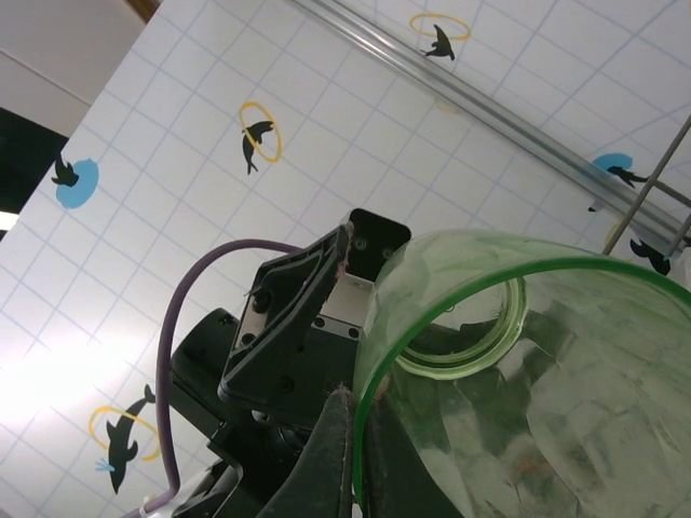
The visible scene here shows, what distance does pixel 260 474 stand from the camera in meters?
0.27

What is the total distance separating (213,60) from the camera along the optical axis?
725 mm

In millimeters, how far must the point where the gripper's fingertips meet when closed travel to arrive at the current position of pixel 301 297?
73

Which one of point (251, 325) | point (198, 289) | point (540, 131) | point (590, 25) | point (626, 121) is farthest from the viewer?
point (198, 289)

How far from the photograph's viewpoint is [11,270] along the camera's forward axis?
73.6 centimetres

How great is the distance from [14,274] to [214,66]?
1.665 ft

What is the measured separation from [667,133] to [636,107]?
0.05 m

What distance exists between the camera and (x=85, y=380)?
2.383 feet

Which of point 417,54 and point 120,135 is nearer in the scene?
point 417,54

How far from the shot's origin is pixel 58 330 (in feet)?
2.40

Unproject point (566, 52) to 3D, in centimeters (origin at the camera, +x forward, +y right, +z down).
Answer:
(49.3, 25.6, -24.5)

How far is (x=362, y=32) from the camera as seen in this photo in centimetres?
69.2

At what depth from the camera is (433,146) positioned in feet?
2.32

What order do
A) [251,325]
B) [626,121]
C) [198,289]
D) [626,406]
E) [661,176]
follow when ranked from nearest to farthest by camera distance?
1. [626,406]
2. [251,325]
3. [626,121]
4. [661,176]
5. [198,289]

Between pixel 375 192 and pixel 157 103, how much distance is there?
41.1 centimetres

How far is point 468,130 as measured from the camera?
705mm

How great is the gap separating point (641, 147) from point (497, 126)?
20.5 centimetres

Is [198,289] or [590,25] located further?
[198,289]

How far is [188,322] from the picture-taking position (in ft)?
2.36

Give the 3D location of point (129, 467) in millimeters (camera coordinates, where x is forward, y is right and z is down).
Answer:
(719, -380, 359)

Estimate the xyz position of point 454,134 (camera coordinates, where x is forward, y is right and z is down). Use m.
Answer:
(0.706, 0.175, -0.210)

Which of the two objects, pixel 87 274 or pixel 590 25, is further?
pixel 87 274

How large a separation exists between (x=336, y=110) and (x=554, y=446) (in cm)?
66.9

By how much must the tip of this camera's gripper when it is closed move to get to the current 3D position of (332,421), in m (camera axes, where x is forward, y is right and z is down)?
(-0.019, -0.005, -0.005)

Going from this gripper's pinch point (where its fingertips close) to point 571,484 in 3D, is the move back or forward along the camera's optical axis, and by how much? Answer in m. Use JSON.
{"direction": "forward", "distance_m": 0.026}

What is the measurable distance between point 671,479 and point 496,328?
0.223ft

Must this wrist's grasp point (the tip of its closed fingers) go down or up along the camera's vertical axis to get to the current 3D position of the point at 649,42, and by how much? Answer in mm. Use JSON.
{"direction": "up", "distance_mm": 251}
